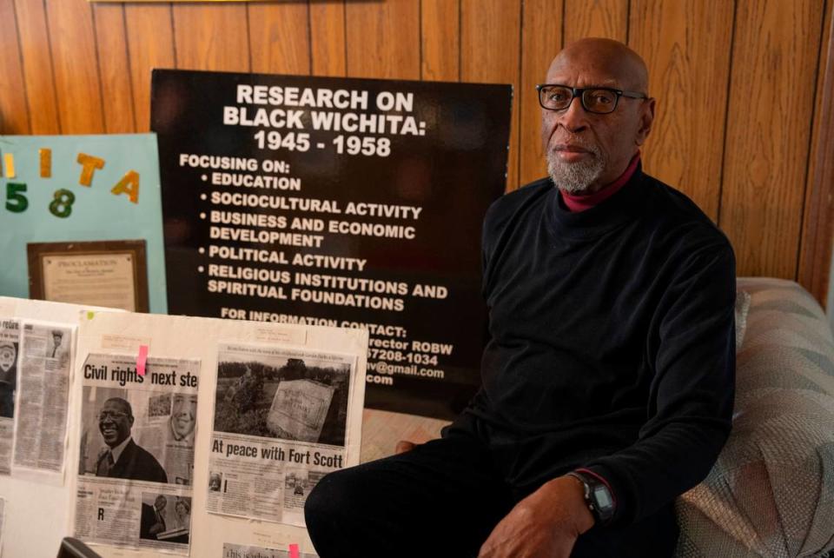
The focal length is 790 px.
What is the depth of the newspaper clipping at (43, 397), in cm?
147.5
